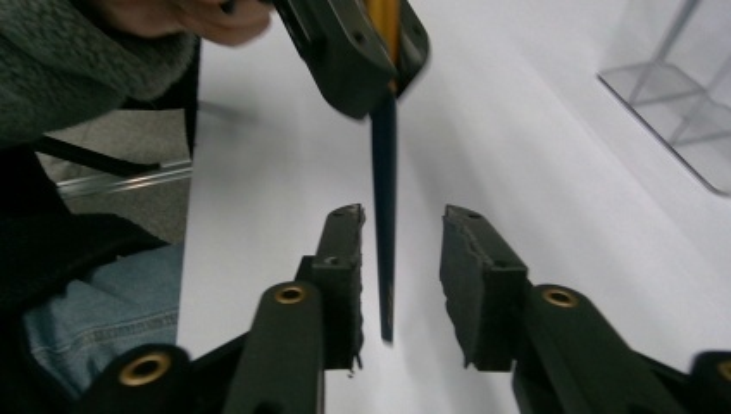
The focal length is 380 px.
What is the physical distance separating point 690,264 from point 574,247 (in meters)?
0.053

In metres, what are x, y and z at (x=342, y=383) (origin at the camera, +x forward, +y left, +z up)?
(0.169, 0.010, -0.080)

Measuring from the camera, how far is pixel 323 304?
0.077 m

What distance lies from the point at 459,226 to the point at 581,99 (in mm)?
234

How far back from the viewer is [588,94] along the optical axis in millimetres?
271

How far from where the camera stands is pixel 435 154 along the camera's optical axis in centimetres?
24.9

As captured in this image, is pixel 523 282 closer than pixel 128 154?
Yes

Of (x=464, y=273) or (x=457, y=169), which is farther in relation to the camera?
(x=457, y=169)

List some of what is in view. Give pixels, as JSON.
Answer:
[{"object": "thin dark handle", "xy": [385, 214]}]

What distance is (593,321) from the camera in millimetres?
62

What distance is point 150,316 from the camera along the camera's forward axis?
28.6cm

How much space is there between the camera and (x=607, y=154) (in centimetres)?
23.4

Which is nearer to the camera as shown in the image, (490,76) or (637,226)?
(637,226)

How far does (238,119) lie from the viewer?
0.961 feet

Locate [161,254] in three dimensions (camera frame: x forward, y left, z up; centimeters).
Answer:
(32.5, 17.8, -4.2)

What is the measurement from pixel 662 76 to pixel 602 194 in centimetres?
8.3

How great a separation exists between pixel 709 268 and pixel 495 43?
22.7cm

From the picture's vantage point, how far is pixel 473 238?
0.086 metres
